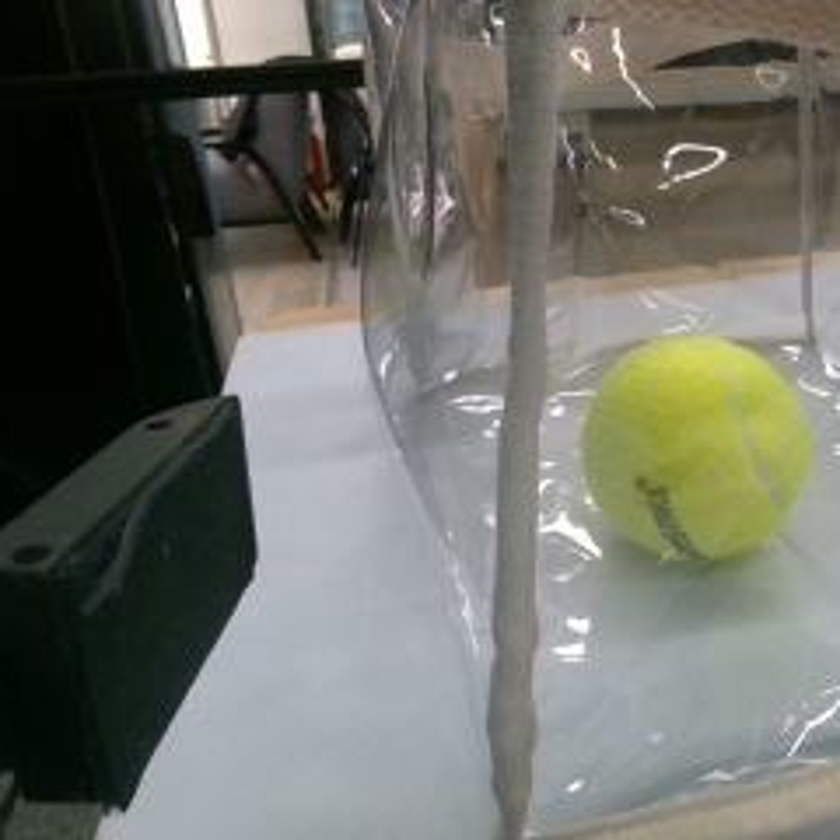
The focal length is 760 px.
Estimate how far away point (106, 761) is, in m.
0.064
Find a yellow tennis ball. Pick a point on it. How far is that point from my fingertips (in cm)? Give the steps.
Where the fingertips would meet: at (572, 433), depth ≈ 11.2 cm
Yellow tennis ball: at (698, 449), depth ≈ 22.1 cm
Ahead = object depth - fingertip depth = 22.1 - 11.2 = 10.9 cm
Right of the fingertips ≈ 4.7 cm
Down from the fingertips ≈ 0.7 cm
Straight-line distance = √(ahead² + right² + down²) = √(10.9² + 4.7² + 0.7²) = 11.9 cm
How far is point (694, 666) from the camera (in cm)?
20.3
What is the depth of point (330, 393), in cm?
37.8
